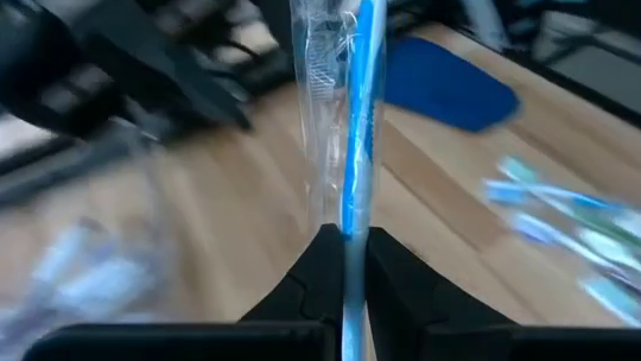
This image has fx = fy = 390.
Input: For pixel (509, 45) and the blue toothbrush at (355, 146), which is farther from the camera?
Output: Pixel (509, 45) is deeper.
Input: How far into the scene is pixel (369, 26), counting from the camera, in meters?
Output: Pixel (369, 26) sits about 0.098 meters away.
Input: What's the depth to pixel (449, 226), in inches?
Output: Maybe 12.9 inches.
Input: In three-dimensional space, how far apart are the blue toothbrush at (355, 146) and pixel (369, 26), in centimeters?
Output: approx 3.1 centimeters
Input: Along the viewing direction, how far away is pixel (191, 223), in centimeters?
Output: 36.3 centimeters.
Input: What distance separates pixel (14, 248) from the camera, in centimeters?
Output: 36.6 centimeters or so.
